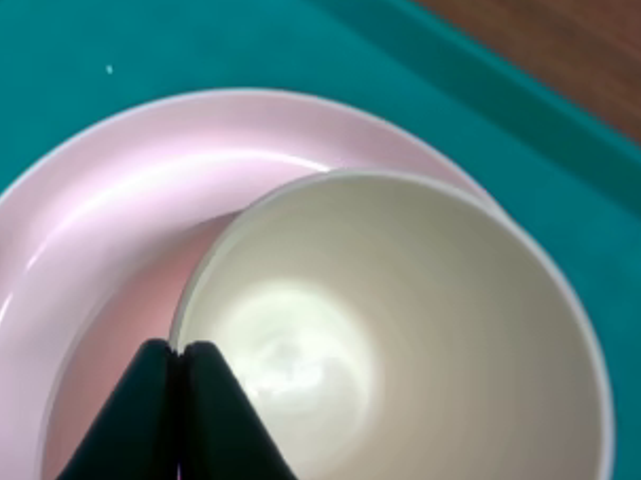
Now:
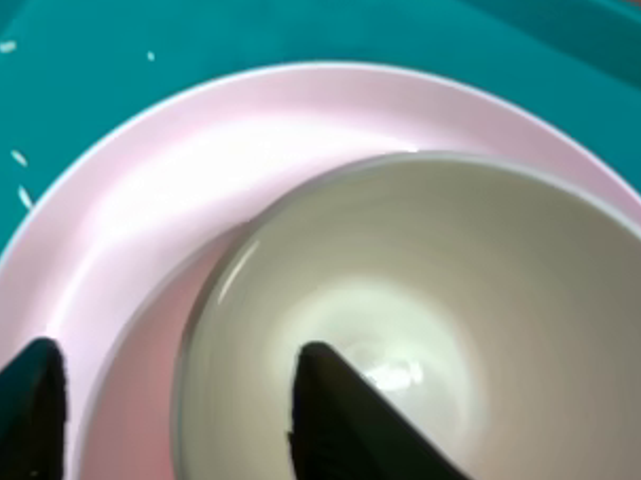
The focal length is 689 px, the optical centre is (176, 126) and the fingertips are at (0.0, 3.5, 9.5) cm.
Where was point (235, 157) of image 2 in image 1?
[181, 169]
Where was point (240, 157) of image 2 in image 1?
[185, 169]
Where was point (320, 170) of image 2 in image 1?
[273, 183]
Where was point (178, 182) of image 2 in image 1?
[129, 189]
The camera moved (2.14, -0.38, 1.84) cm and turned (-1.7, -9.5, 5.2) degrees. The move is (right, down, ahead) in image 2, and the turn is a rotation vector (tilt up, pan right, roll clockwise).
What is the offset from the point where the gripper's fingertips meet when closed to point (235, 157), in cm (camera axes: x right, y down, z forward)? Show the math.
Match in image 1: (181, 169)
Lens distortion: small
With the camera's turn undone = (181, 169) rotated by (1.7, 9.5, -5.2) degrees = (299, 143)
Parallax in x = 299 - 235 = 64 px
Pixels from centre = 299 - 176 = 123 px
Depth = (focal length · move right - pixels from centre · move ahead) / parallax = (689 · 2.14 - 123 · 1.84) / 64 = (1474.46 - 226.32) / 64 = 1248.14 / 64 = 19.5 cm
Right of the camera = (x - centre x) · depth / focal length = (235 - 176) · 19.5 / 689 = 1.7 cm
Down from the camera = (y - centre y) · depth / focal length = (157 - 126) · 19.5 / 689 = 0.9 cm
From the fingertips = (right, down, depth) - fingertips = (1.7, 0.9, 19.5) - (0.0, 3.5, 9.5) = (1.7, -2.6, 10.0) cm
Is that point where the fingertips would close? no
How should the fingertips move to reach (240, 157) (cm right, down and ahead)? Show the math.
Match in image 1: (185, 169)
Lens distortion: small
With the camera's turn undone = (185, 169) rotated by (1.7, 9.5, -5.2) degrees = (303, 143)
Parallax in x = 303 - 240 = 63 px
Pixels from centre = 303 - 176 = 127 px
Depth = (focal length · move right - pixels from centre · move ahead) / parallax = (689 · 2.14 - 127 · 1.84) / 63 = (1474.46 - 233.68) / 63 = 1240.78 / 63 = 19.7 cm
Right of the camera = (x - centre x) · depth / focal length = (240 - 176) · 19.7 / 689 = 1.8 cm
Down from the camera = (y - centre y) · depth / focal length = (157 - 126) · 19.7 / 689 = 0.9 cm
From the fingertips = (right, down, depth) - fingertips = (1.8, 0.9, 19.7) - (0.0, 3.5, 9.5) = (1.8, -2.6, 10.2) cm
Is that point where the fingertips would close? no
